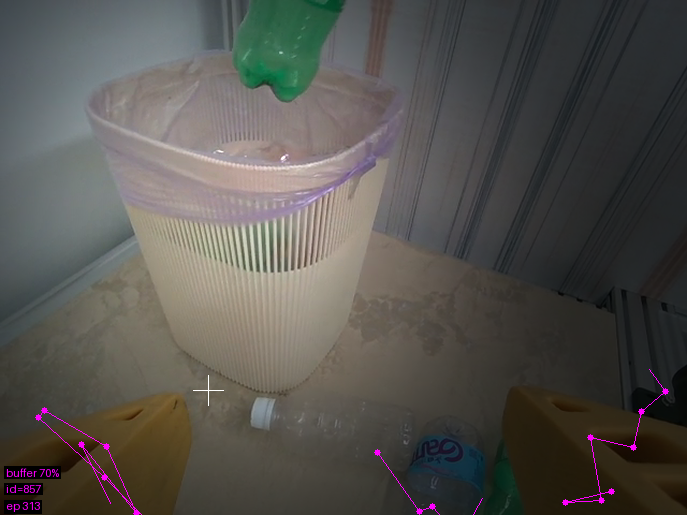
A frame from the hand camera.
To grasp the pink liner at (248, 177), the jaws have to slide left.
